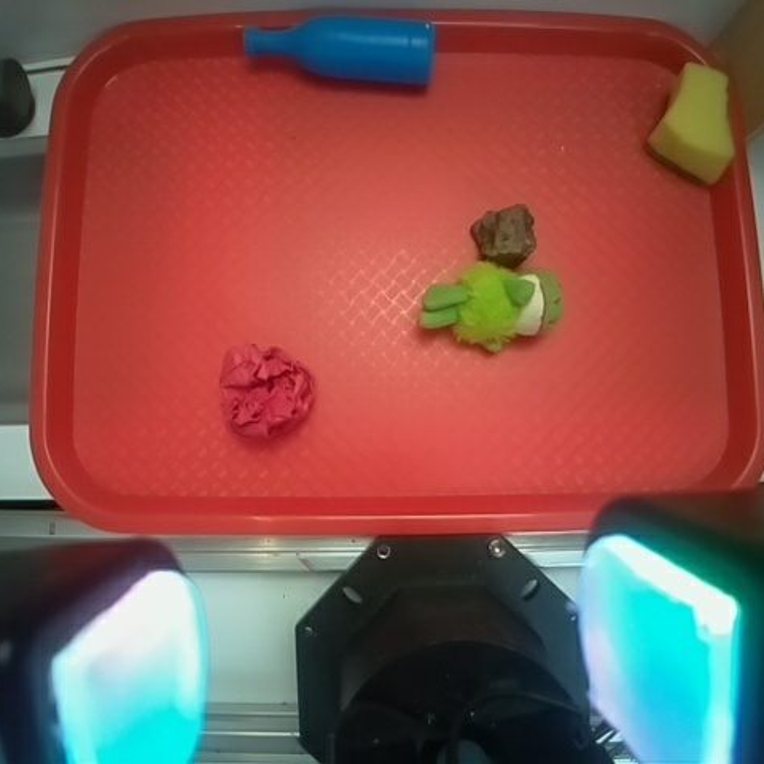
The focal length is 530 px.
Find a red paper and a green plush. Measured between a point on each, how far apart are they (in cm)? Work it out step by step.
Red paper: pixel (268, 389), depth ≈ 26.8 cm
Green plush: pixel (489, 306), depth ≈ 26.2 cm
Gap in the image plane ≈ 11.9 cm
Depth gap = 26.8 - 26.2 = 0.6 cm
Distance = √(gap in the image plane² + depth gap²) = √(11.9² + 0.6²) = 11.9 cm
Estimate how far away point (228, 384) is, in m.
0.27
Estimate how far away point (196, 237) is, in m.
0.30
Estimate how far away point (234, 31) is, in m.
0.30
